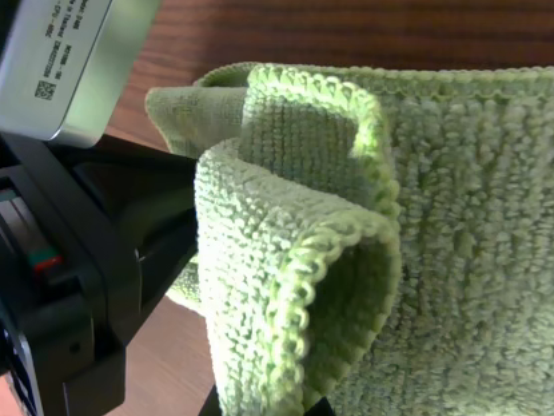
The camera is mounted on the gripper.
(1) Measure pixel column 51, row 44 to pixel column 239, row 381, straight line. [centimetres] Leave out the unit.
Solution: 6.9
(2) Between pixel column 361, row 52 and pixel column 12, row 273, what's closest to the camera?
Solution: pixel column 12, row 273
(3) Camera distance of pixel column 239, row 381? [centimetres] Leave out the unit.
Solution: 7.3
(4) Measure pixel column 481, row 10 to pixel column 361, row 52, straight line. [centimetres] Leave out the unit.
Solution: 3.6
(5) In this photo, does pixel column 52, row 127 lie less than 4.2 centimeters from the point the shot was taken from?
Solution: No.
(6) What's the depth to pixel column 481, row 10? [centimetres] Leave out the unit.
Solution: 12.0
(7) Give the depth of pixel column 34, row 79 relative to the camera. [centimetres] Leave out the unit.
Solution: 7.8
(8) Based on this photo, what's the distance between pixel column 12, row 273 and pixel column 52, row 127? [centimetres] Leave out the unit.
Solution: 3.4
